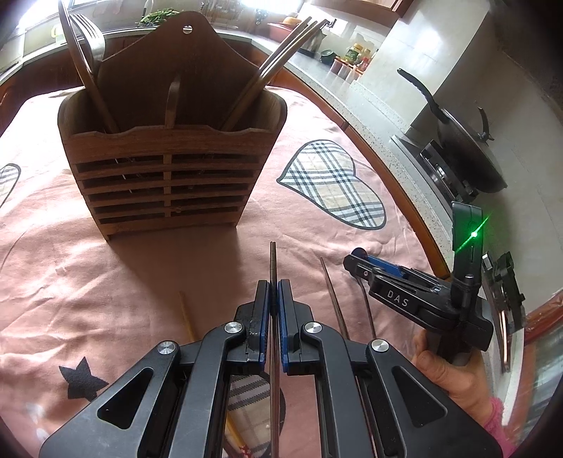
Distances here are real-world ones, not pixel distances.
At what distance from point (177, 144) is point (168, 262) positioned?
4.19 inches

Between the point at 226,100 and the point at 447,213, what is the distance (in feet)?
1.640

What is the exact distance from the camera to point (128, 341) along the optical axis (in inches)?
5.05

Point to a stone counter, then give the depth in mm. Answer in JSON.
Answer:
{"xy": [380, 123], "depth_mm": 542}

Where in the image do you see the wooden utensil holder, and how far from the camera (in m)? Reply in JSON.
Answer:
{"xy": [168, 176], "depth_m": 0.139}

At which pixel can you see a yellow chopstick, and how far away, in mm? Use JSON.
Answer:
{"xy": [186, 317], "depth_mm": 158}

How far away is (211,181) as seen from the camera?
16.1cm

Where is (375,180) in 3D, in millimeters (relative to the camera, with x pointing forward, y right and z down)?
(397, 214, -103)

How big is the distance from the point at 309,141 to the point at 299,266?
272mm

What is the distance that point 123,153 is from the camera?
106mm

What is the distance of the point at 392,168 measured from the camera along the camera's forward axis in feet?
1.347

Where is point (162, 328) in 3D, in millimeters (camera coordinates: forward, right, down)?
(146, -87, 78)

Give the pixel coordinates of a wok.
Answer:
(468,148)

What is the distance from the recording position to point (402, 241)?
1.059 feet

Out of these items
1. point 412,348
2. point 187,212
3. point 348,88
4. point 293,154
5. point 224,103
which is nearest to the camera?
point 224,103

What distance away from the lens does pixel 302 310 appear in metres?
0.090

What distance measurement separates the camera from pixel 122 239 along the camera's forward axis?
17.1cm

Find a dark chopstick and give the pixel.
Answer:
(273, 262)

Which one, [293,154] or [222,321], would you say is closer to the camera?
[222,321]

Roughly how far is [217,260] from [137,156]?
0.385 ft

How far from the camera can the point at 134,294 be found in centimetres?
15.2

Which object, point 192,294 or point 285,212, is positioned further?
point 285,212
